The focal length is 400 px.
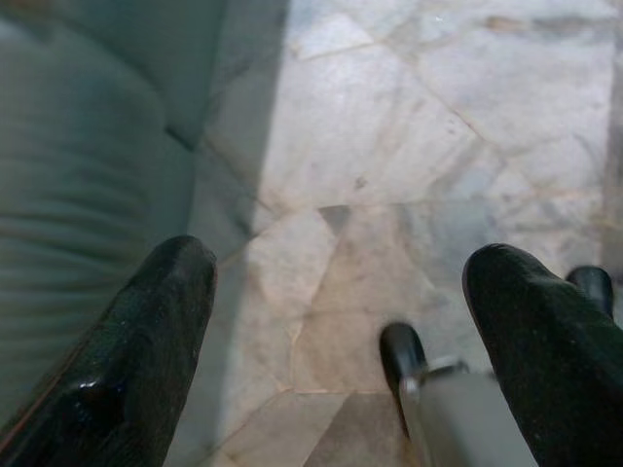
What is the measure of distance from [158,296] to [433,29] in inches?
29.61

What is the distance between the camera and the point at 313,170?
69.9 cm

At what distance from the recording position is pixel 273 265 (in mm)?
696

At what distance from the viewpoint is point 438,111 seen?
2.224 feet

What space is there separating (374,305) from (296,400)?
0.210m

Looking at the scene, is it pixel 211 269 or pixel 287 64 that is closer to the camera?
pixel 211 269

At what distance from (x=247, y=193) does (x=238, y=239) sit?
8.5 cm

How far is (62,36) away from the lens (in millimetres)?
313

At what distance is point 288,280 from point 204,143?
0.294 m

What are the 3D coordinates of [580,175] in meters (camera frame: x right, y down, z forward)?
(0.438, -0.097, 0.650)

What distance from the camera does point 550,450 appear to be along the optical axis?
6.9cm

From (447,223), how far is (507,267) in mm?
609

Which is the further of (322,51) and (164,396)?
(322,51)

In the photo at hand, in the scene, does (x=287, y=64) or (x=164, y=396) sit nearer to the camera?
(x=164, y=396)

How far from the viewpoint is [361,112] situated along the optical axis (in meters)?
0.694

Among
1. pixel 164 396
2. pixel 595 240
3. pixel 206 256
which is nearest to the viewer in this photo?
pixel 164 396

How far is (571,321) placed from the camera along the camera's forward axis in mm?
66

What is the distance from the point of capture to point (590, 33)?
66.0 cm

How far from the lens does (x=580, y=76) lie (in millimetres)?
658

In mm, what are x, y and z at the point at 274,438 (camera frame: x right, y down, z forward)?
(-67, 349, 679)

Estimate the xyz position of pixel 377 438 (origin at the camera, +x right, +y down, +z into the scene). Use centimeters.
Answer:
(10.5, 33.8, 65.8)

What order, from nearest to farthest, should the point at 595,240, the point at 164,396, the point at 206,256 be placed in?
the point at 164,396
the point at 206,256
the point at 595,240

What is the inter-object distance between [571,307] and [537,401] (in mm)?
18
